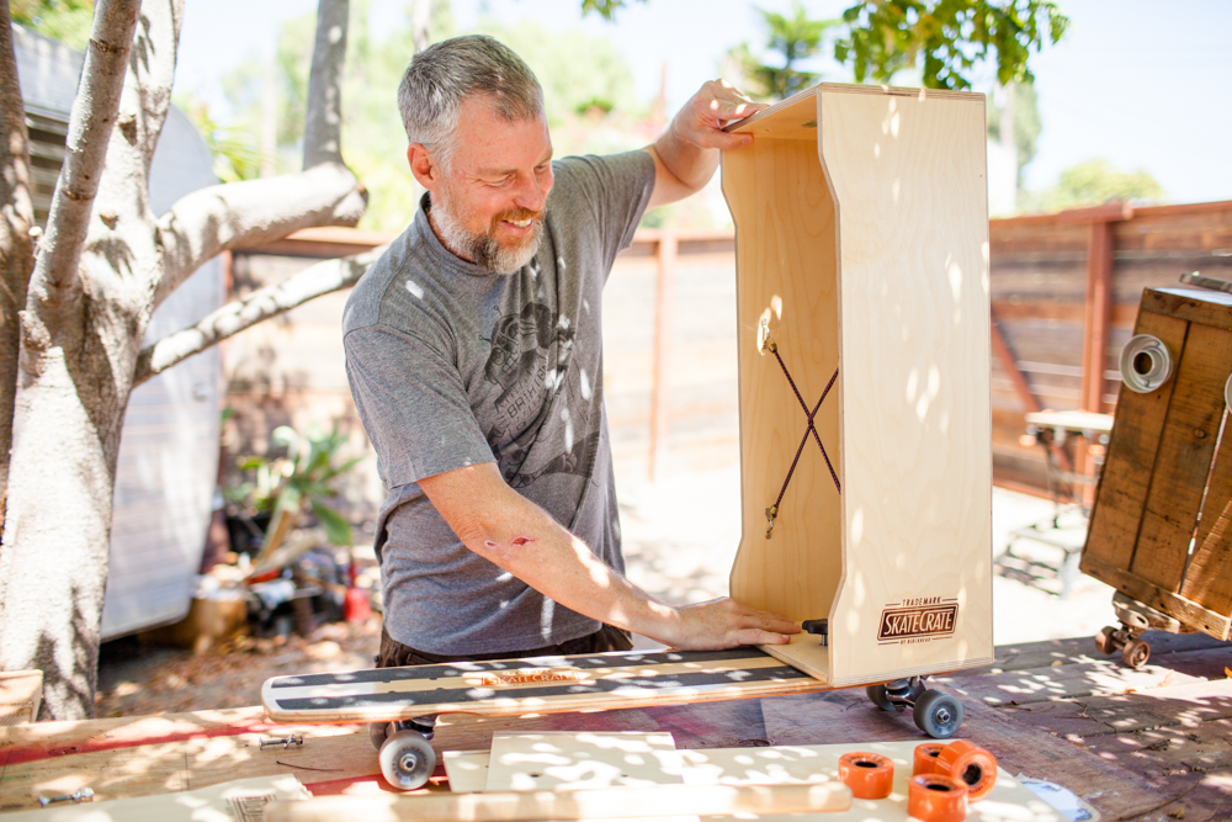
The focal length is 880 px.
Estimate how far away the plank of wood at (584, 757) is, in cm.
161.2
